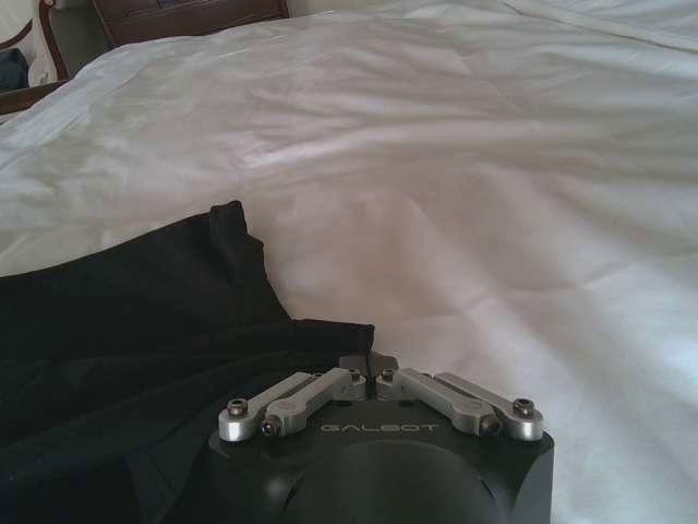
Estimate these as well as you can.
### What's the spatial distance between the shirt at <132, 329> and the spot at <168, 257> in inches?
~2.4 in

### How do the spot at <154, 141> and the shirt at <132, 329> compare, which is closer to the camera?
the shirt at <132, 329>

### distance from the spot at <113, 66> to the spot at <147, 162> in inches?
~35.1 in

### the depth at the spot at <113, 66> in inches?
~47.3 in

